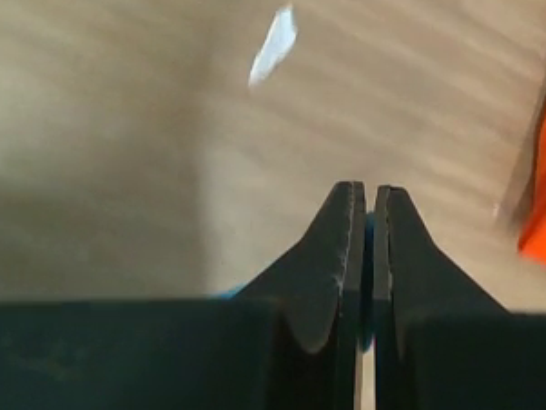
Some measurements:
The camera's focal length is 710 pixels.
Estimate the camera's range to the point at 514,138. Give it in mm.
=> 285 millimetres
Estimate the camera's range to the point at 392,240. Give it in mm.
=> 109 millimetres
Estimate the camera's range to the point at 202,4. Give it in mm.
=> 241 millimetres
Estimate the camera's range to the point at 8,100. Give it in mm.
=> 233 millimetres
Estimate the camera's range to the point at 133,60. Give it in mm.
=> 240 millimetres
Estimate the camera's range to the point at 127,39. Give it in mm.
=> 237 millimetres
